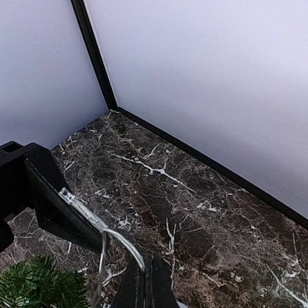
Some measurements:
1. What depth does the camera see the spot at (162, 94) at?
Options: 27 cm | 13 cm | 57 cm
57 cm
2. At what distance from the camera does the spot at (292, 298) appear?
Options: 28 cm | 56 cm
28 cm
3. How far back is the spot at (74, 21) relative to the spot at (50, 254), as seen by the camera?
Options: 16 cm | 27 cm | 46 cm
16 cm
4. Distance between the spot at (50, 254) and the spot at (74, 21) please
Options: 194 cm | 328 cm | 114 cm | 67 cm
67 cm
